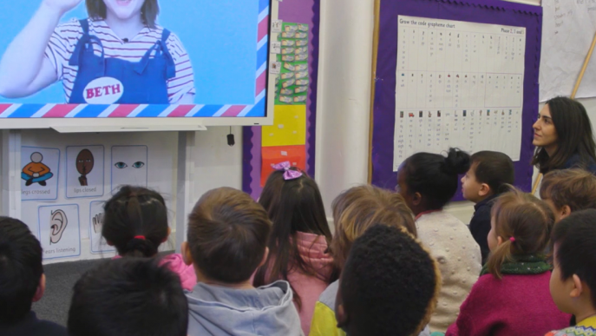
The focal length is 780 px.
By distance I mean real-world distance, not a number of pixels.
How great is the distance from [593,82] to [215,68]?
301 cm

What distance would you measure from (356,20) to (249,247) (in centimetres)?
283

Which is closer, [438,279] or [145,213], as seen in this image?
[438,279]

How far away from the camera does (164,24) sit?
11.8ft

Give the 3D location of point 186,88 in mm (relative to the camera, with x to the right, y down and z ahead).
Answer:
(-506, -364, 3679)

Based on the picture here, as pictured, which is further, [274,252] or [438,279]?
[274,252]

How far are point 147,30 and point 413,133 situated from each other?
5.41 ft

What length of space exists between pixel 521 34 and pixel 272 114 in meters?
1.95

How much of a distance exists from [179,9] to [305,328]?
209cm

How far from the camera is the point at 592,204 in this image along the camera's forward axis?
2477 millimetres

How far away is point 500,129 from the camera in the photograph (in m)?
4.94

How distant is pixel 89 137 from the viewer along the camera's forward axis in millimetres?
3686

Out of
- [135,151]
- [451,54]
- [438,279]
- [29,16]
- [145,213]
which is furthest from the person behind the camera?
[451,54]

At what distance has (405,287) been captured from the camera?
1235 millimetres

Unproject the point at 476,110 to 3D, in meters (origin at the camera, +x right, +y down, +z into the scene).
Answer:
(1.10, -0.35, 4.78)

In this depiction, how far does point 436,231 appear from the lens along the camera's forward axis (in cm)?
227

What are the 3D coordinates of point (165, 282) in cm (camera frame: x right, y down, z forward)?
(-17, 15, 104)

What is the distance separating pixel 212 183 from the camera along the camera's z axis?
402cm

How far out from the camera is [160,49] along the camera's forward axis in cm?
358

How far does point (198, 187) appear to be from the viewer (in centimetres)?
400

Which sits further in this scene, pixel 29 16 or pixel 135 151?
pixel 135 151

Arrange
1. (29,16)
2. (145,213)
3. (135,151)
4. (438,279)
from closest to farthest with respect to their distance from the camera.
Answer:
(438,279) → (145,213) → (29,16) → (135,151)

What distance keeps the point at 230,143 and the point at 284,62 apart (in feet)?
1.63
